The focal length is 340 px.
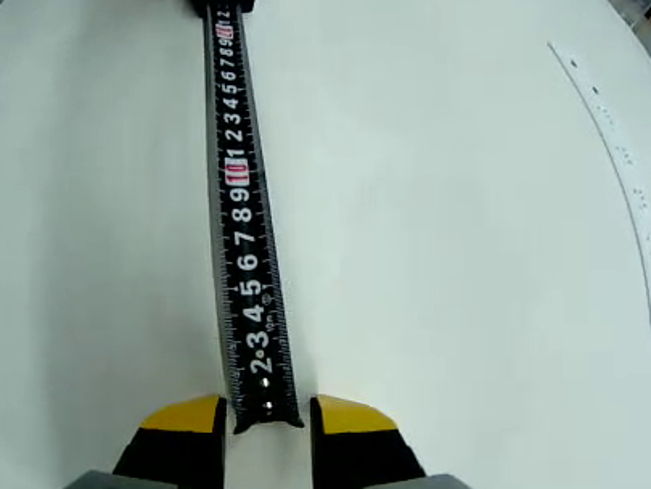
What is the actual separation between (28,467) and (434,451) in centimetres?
19.8

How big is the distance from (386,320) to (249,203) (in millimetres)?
76

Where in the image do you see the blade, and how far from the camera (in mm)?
(243, 211), 128 mm

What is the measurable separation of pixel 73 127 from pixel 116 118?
28mm

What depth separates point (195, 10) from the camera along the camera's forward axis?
0.178 metres

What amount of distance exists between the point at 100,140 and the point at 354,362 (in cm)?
16.5

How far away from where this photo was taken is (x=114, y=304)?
124 millimetres

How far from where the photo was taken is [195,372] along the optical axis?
12.4 cm

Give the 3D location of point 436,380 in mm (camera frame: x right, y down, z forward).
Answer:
(52, 61, 140)

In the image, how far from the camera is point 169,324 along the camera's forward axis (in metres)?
0.127

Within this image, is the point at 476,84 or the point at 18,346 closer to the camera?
the point at 18,346

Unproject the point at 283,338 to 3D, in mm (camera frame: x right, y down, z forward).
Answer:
(-14, 33, 115)

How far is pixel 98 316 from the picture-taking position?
4.77 inches

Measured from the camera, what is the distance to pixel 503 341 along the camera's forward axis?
15.1 cm

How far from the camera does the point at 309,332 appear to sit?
0.449 feet

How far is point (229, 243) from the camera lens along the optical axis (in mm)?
122

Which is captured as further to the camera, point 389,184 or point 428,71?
point 428,71
